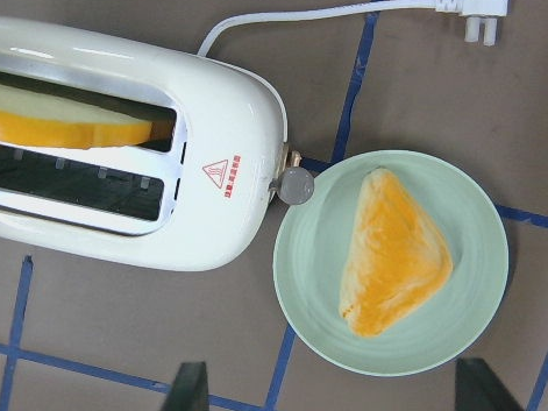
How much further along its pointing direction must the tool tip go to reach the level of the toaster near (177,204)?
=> 15.6 cm
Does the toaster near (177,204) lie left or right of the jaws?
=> left
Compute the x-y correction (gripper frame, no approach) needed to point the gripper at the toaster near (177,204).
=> left by 7.7 cm and up by 3.1 cm
